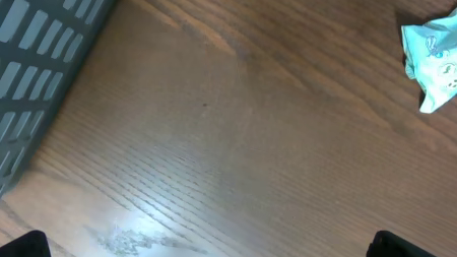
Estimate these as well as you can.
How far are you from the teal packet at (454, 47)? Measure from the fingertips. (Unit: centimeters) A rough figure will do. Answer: 28 cm
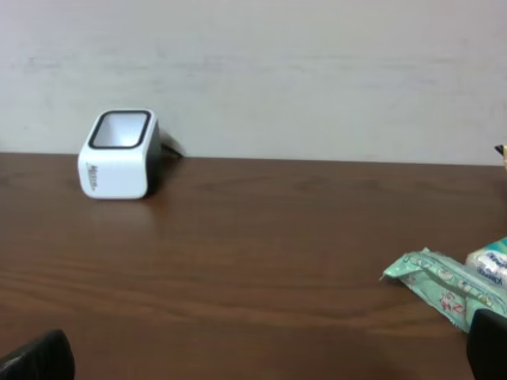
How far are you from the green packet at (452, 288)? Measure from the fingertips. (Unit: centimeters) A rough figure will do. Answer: 26 cm
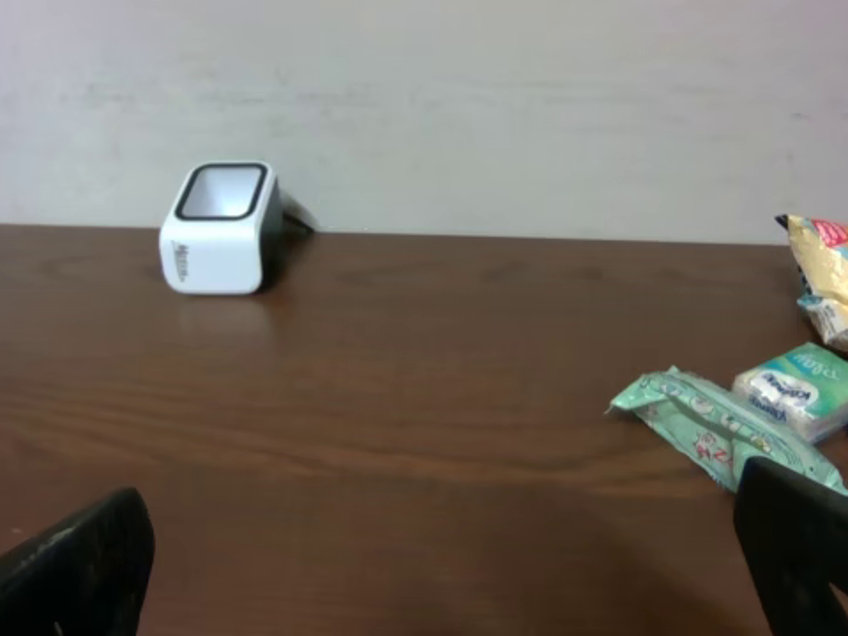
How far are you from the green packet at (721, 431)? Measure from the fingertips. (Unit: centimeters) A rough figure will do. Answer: 26 cm
